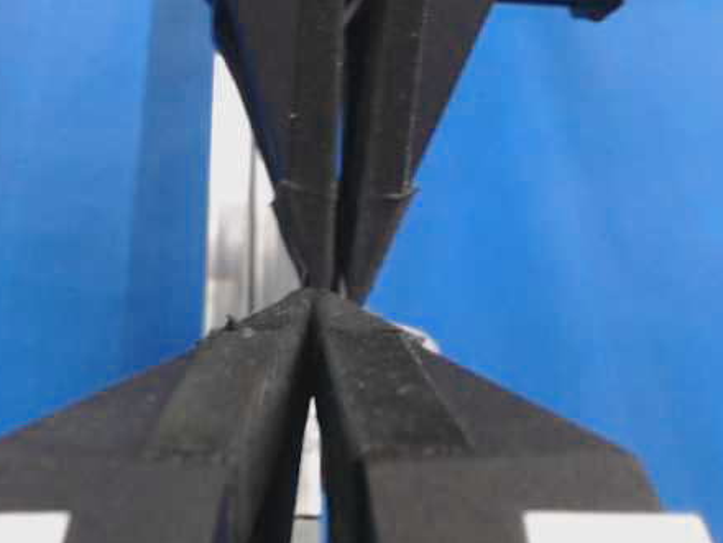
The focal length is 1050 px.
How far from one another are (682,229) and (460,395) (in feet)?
0.90

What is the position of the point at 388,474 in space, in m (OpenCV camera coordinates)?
(0.002, 0.014, 0.074)

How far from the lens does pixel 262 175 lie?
0.30 m

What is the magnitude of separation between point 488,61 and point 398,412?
1.003 ft

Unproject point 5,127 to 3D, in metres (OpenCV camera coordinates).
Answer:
(-0.112, -0.045, 0.324)

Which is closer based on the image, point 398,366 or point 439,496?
point 439,496

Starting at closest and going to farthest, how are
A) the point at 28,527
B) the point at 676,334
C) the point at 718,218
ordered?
the point at 28,527 → the point at 676,334 → the point at 718,218

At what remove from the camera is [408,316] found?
12.23 inches

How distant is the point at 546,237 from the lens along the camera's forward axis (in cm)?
33.7

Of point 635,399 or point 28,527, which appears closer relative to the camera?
point 28,527

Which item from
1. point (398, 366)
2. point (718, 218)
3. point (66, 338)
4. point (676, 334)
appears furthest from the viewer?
point (718, 218)

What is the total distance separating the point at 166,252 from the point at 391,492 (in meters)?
0.24

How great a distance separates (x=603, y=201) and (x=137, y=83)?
159 millimetres

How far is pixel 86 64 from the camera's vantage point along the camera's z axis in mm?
344

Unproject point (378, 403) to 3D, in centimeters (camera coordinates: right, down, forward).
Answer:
(0.2, 1.2, 9.3)

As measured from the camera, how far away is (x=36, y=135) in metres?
0.32

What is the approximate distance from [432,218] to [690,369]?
3.54 inches

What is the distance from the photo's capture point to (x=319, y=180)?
214 millimetres

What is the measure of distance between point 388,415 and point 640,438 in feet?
0.75

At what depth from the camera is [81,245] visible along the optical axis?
30.4 centimetres

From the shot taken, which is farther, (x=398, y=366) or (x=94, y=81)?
(x=94, y=81)

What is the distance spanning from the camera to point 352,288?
0.22 m

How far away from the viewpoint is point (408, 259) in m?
0.32
